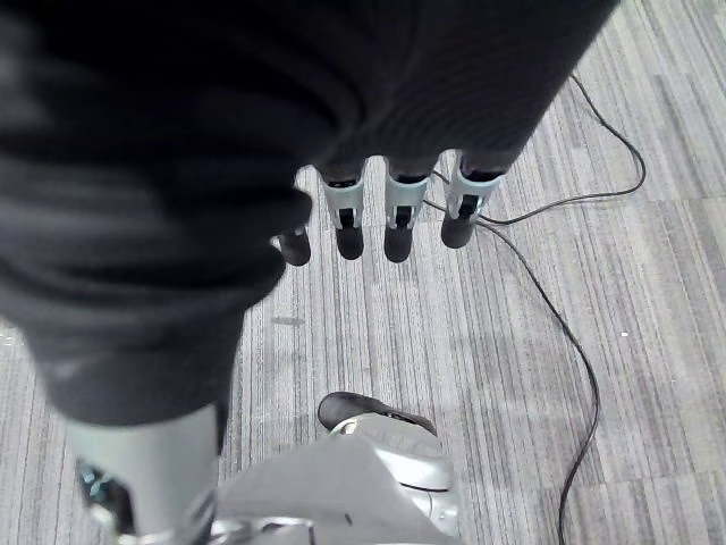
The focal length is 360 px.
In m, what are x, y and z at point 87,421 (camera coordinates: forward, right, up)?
(0.061, -0.043, -0.022)

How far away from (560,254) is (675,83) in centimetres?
45.4

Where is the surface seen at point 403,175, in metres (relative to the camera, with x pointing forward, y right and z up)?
(0.127, 0.021, 0.041)

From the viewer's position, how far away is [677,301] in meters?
0.60

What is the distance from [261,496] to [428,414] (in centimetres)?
45.8

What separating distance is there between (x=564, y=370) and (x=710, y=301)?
28.9 cm

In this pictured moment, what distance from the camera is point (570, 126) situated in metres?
0.68

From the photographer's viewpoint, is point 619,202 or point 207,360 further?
point 619,202

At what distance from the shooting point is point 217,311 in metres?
0.06

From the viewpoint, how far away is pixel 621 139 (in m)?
0.67

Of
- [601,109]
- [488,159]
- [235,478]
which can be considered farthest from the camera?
[601,109]

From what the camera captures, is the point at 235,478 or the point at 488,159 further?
the point at 235,478

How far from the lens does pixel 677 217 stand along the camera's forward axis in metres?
0.64

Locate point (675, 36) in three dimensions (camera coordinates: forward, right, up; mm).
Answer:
(723, 684, 528)

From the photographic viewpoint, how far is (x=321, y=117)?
0.202ft

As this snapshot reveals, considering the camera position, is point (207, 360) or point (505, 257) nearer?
point (207, 360)

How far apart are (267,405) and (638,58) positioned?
38.53 inches

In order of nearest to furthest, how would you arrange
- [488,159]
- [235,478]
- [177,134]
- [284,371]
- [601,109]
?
[177,134] → [488,159] → [235,478] → [284,371] → [601,109]

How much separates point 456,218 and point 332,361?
17.74 inches

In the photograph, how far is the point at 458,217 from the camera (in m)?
0.17

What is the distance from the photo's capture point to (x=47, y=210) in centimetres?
4.8

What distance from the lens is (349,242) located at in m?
0.19
